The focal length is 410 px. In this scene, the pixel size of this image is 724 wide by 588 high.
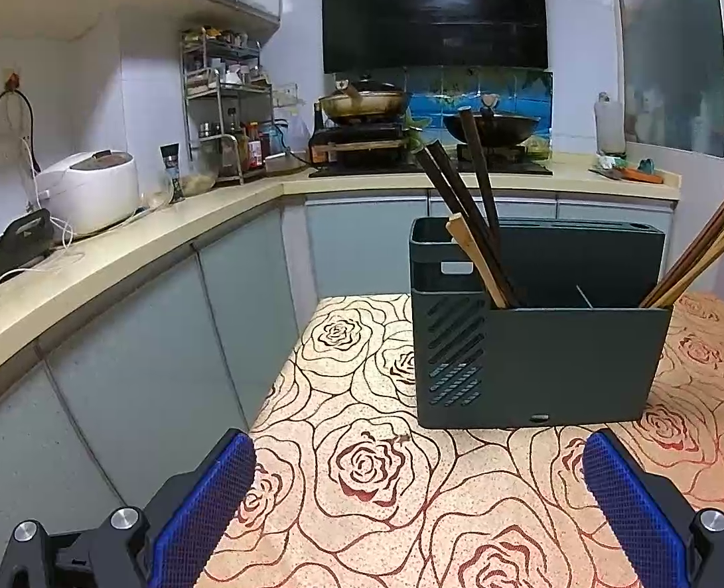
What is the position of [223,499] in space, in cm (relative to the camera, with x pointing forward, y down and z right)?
(8.6, 4.9, -3.5)

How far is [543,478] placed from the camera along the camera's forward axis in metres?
0.262

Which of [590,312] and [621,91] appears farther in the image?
[621,91]

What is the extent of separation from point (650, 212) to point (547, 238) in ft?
3.244

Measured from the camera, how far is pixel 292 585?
206 mm

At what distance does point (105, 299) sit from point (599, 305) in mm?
671

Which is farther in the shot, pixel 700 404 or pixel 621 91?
pixel 621 91

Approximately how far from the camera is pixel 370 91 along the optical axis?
4.047 ft

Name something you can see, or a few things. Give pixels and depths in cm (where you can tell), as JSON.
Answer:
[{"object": "rice cooker", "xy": [89, 200], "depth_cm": 83.1}, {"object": "counter", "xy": [52, 293]}, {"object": "dark grey utensil holder", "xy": [577, 369], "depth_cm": 28.5}, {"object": "rose-patterned table", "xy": [417, 545], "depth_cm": 22.7}]

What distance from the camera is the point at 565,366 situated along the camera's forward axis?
0.938 feet

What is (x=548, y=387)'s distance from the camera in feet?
0.973

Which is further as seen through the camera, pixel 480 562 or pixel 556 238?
pixel 556 238

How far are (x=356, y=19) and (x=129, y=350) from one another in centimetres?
139.1

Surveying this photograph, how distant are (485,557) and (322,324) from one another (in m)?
0.379

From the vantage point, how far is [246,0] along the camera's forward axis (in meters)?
1.208

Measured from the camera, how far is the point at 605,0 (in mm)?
1137

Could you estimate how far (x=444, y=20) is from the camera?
1.261m

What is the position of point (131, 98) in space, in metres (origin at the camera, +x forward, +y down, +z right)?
(0.997, -0.596, -0.718)
